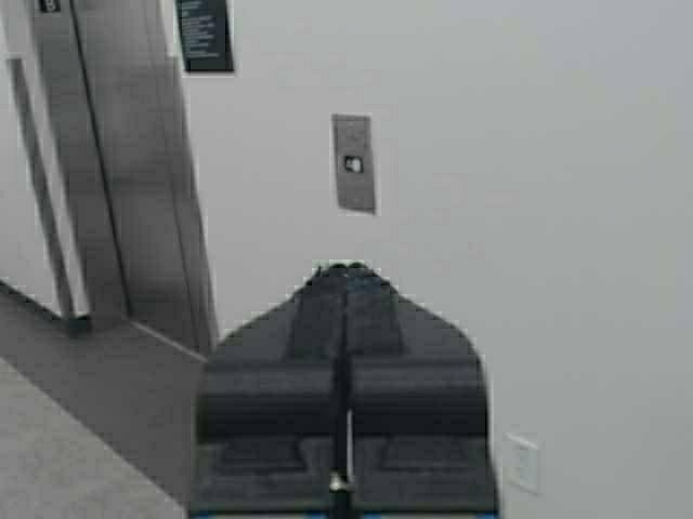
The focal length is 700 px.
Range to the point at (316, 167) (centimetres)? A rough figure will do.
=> approximately 153 cm
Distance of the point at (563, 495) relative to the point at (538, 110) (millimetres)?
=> approximately 700 mm
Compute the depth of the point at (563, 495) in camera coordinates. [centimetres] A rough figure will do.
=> approximately 128 cm
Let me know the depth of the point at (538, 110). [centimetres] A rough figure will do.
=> approximately 112 cm
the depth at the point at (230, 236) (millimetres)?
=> approximately 1840 mm
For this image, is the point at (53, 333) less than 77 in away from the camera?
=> no
